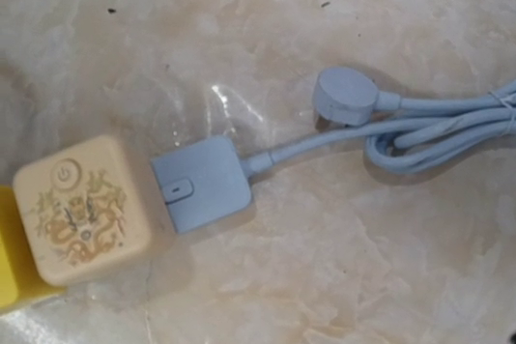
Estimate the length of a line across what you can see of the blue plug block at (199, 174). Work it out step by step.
Real size ≈ 4.3 cm
Edges: (189, 146), (217, 219)
Apparent size = sqrt((217 - 189)^2 + (219 - 146)^2) = 78 px
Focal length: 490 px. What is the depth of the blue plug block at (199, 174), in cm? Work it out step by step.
Depth = focal length * real size / apparent size = 490 * 4.3 / 78 = 27.0 cm
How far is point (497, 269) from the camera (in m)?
0.292
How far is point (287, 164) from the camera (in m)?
0.299
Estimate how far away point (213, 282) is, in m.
0.281
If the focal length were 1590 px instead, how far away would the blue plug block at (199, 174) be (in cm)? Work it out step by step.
Depth = focal length * real size / apparent size = 1590 * 4.3 / 78 = 87.7 cm
